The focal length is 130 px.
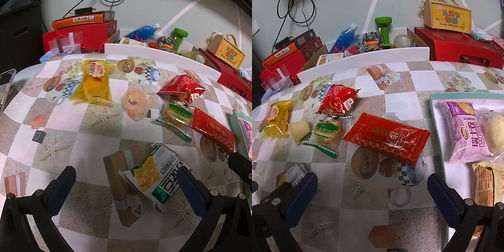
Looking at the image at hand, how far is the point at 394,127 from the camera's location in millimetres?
190

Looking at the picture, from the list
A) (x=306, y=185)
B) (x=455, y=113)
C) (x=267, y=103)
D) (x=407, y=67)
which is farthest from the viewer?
(x=267, y=103)

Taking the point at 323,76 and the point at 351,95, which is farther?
the point at 323,76

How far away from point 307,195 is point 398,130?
5.58 inches

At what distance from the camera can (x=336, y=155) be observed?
0.183 m

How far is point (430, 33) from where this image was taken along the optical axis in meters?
0.378

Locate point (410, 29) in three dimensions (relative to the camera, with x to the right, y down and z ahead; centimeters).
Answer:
(15.9, -45.5, 48.5)

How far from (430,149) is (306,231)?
0.697ft

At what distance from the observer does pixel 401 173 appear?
0.516 feet

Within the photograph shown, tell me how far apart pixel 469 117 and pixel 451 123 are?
0.029 metres

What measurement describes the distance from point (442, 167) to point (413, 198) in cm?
5.3

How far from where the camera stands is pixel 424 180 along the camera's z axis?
14.8cm

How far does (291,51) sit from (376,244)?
0.624m

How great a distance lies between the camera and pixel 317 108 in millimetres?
265

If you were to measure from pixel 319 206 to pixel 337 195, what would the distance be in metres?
0.032

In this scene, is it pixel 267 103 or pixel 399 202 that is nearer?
pixel 399 202

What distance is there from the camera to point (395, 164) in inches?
6.58

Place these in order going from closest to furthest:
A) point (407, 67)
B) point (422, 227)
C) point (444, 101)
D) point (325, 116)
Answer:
1. point (422, 227)
2. point (444, 101)
3. point (325, 116)
4. point (407, 67)

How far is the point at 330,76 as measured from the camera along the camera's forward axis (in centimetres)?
30.8

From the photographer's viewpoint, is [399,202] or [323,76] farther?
[323,76]

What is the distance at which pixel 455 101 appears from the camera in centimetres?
18.8

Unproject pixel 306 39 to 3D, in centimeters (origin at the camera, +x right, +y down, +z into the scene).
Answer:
(-30.4, -38.7, 42.4)

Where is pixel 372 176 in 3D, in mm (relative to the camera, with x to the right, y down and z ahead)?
(-7, 65, 161)
